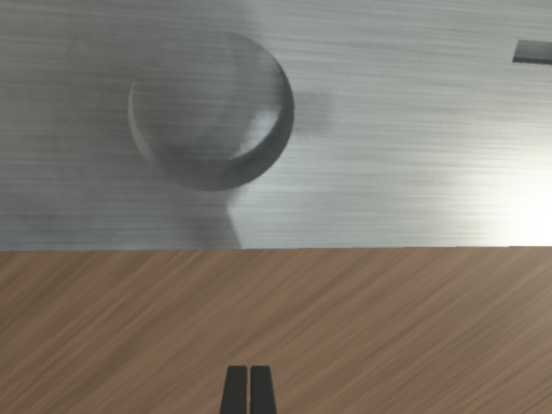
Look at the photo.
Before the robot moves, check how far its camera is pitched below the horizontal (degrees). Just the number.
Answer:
62
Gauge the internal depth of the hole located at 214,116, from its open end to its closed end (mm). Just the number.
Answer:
10
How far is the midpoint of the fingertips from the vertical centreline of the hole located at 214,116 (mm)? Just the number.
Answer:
56
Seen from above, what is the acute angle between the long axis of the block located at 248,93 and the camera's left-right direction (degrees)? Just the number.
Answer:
6
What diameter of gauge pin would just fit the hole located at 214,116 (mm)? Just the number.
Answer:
38
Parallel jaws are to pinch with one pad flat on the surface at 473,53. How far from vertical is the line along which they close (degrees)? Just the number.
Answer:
0
